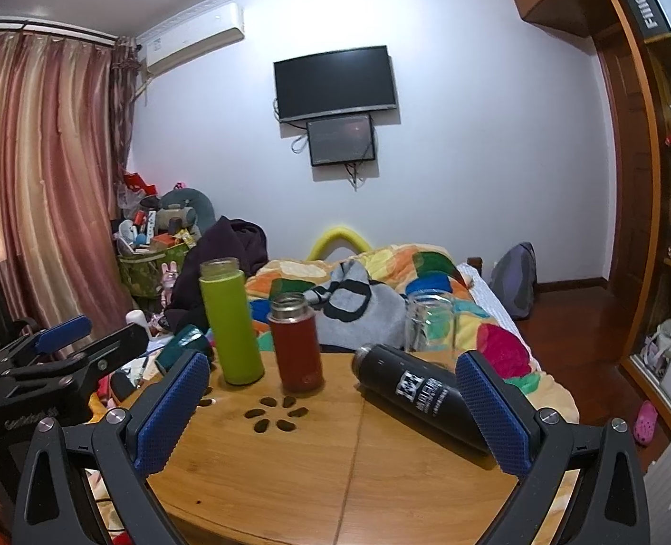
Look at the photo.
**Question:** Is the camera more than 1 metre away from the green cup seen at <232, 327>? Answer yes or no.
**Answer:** no

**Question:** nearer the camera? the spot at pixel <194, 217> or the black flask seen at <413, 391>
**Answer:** black flask seen at <413, 391>

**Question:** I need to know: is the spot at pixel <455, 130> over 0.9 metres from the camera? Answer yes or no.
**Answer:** yes

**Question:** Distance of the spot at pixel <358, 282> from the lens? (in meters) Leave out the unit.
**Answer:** 0.77

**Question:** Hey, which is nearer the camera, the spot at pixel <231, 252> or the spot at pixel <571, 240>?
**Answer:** spot at pixel <231, 252>

